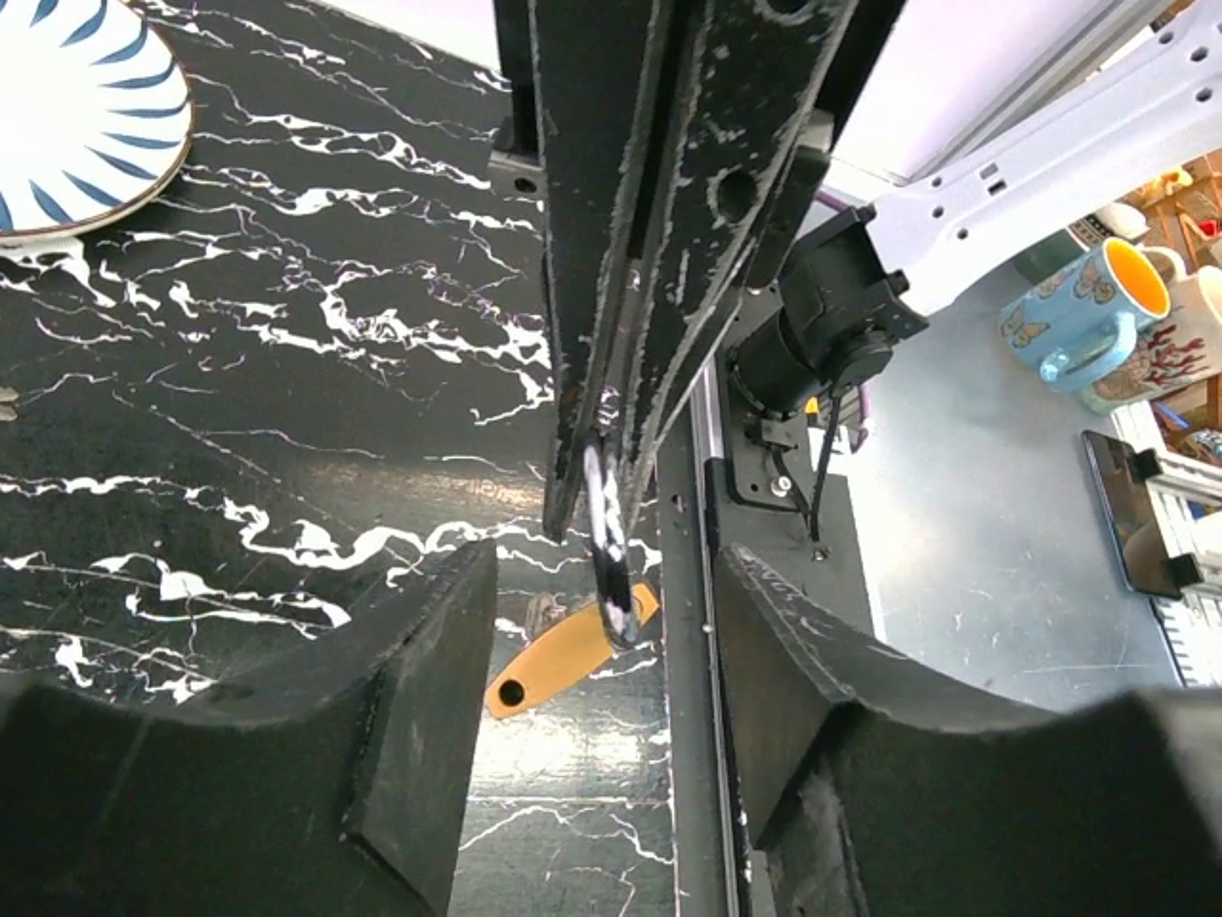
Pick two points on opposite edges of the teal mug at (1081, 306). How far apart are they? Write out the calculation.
Real span ≈ 10.5 cm
Opposite edges: (1058, 271), (1119, 364)
Span in the image = √((1119 − 1058)² + (364 − 271)²) = 111 px
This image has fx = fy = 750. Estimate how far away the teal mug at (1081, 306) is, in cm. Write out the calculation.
Distance = focal length × real span / span in the image = 750 × 10.5 / 111 = 70.9 cm
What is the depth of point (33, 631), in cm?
30.9
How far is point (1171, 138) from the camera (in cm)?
34.1
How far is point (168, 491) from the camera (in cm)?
35.4
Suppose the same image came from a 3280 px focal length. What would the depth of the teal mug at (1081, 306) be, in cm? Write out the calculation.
Distance = focal length × real span / span in the image = 3280 × 10.5 / 111 = 310.3 cm
